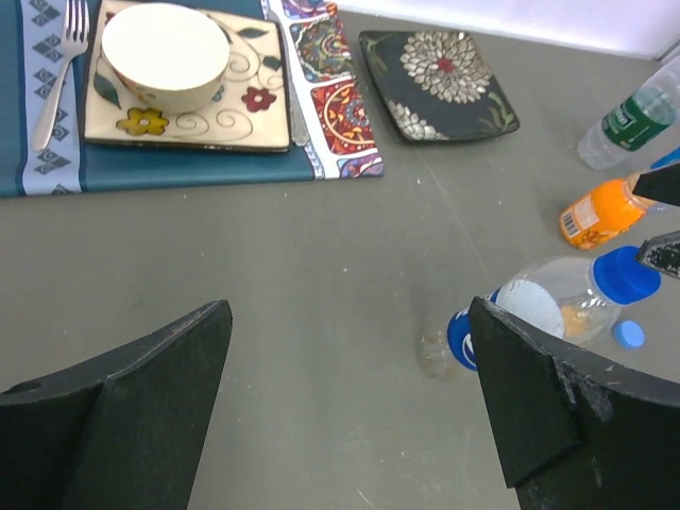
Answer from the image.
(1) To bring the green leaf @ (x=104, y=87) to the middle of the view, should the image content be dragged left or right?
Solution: right
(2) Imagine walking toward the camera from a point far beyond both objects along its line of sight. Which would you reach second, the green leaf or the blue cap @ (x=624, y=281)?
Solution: the blue cap
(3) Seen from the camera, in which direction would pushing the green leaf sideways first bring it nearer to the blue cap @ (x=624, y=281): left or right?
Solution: right
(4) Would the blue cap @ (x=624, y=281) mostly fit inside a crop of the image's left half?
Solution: no
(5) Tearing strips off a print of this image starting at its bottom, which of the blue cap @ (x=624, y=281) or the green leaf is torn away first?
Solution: the blue cap
